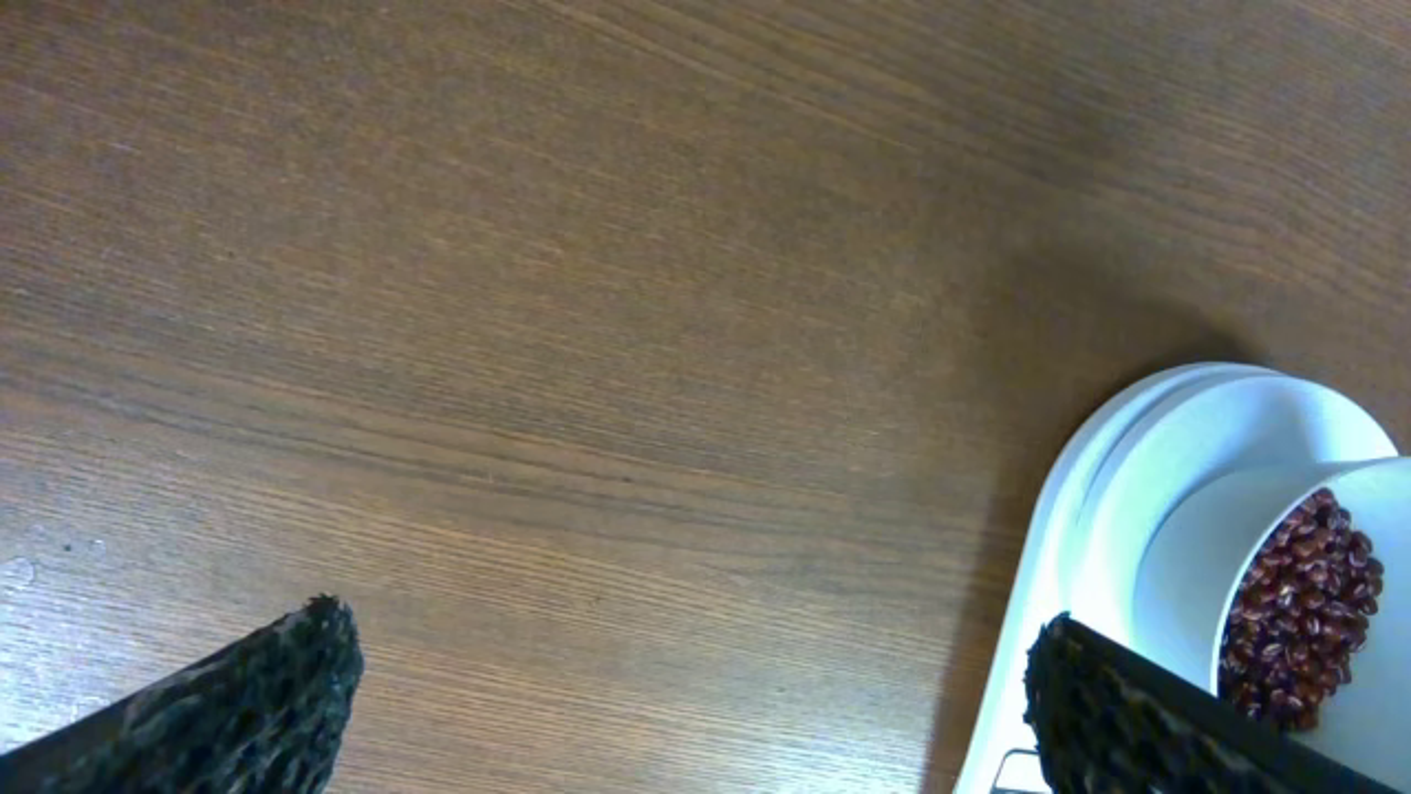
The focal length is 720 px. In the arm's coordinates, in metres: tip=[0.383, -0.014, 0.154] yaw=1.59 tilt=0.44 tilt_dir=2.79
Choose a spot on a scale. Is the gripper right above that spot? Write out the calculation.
Scale: at (1207, 420)
Where the gripper would land: (626, 472)
Gap right in the picture ≈ 0.203 m
Gap up in the picture ≈ 0.021 m
Picture right, in the arm's axes = (cos(yaw), sin(yaw)) = (cos(1.59), sin(1.59)) = (-0.019, 1.000)
Picture up, in the arm's axes = (-sin(yaw), cos(yaw)) = (-1.000, -0.019)
Move = gap right × picture right + gap up × picture up = 0.203 × (-0.019, 1.000) + 0.021 × (-1.000, -0.019) = (-0.025, 0.203) m
New position = tip + move = (0.383, -0.014) + (-0.025, 0.203) = (0.358, 0.189) m
Length of the move = √((-0.025)² + 0.203²) = 0.205 m
Lined up (within 0.02 m)? 0.205 ≥ 0.02, so no
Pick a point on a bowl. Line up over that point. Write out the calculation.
Bowl: at (1213, 532)
Where the gripper would land: (626, 472)
Gap right in the picture ≈ 0.187 m
Gap up in the picture ≈ -0.014 m
Picture right, in the arm's axes = (cos(yaw), sin(yaw)) = (cos(1.59), sin(1.59)) = (-0.019, 1.000)
Picture up, in the arm's axes = (-sin(yaw), cos(yaw)) = (-1.000, -0.019)
Move = gap right × picture right + gap up × picture up = 0.187 × (-0.019, 1.000) + (-0.014) × (-1.000, -0.019) = (0.010, 0.187) m
New position = tip + move = (0.383, -0.014) + (0.010, 0.187) = (0.393, 0.173) m
Length of the move = √(0.010² + 0.187²) = 0.187 m
Lined up already (within 0.02 m)? 0.187 ≥ 0.02, so no
